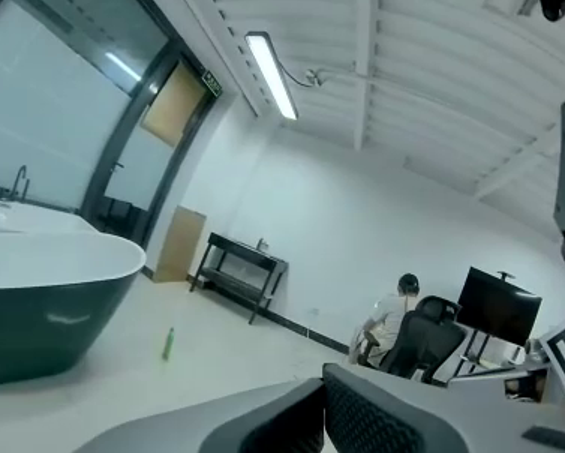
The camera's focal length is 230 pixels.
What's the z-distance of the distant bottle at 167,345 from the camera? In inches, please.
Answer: 54.9 inches.
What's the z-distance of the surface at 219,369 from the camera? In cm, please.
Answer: 149.3 centimetres.
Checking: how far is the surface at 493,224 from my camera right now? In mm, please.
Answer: 2311 millimetres.
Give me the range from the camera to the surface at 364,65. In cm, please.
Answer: 164.5 centimetres.
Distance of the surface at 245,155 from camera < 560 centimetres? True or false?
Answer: True.
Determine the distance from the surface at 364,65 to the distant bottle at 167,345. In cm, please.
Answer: 263.6 centimetres.
